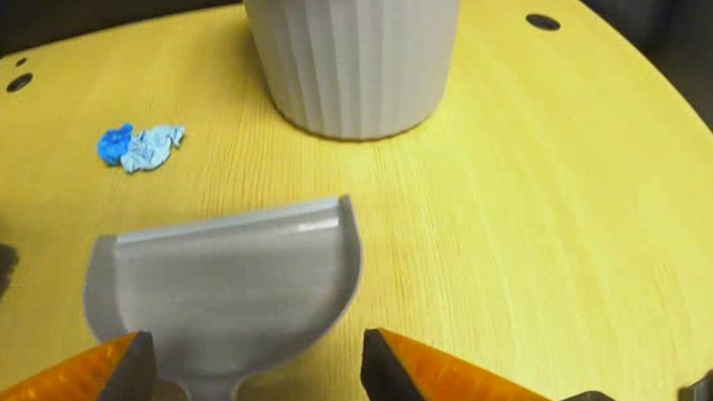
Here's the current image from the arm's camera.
What's the distance to the spot at pixel [567, 34] from the camera position? Report lengths in cm.

46.5

What's the length of the vector from the dustpan near [227, 294] to the spot at pixel [199, 324]? Report lengths in cm.

2.9

What's the spatial distance between the bin near [347, 10] and the trash near [141, 146]? Report lengths in cm.

22.8

Compared to the dustpan near [227, 294], how much farther from the lens is the table near [582, 204]? Report lengths in cm.

4.3

How far apart are the spot at pixel [235, 231] and the table near [582, 204] in real space, point to point? Report lengths in cm.

26.9

